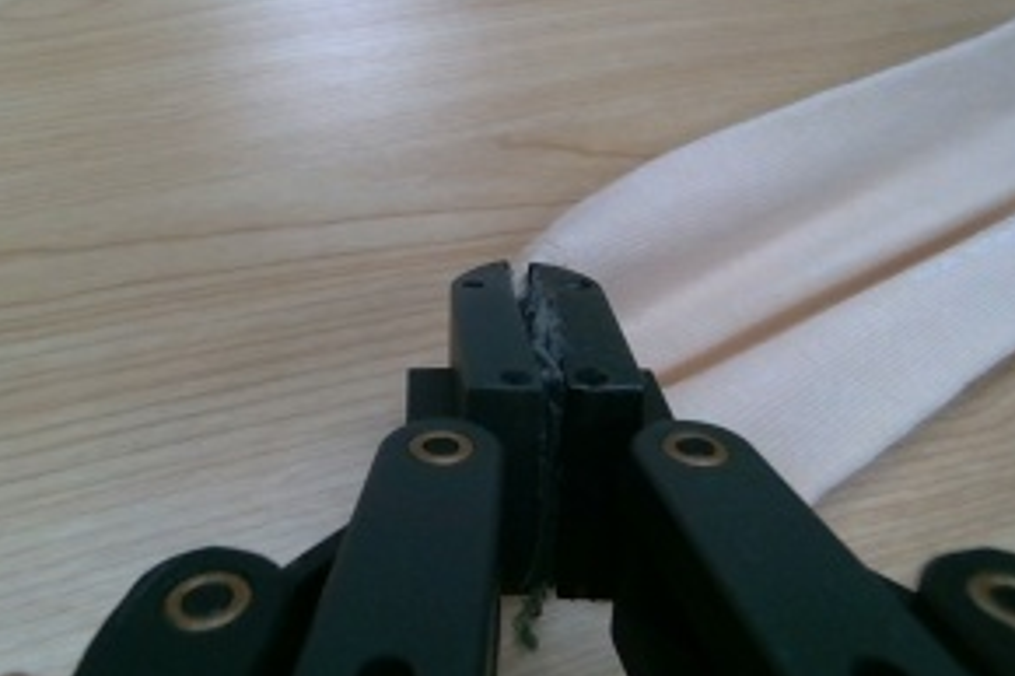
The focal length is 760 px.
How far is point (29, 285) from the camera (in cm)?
11.9
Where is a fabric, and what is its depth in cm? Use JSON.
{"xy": [838, 253], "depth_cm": 14.1}
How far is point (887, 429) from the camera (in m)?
0.121
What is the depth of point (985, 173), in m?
0.161
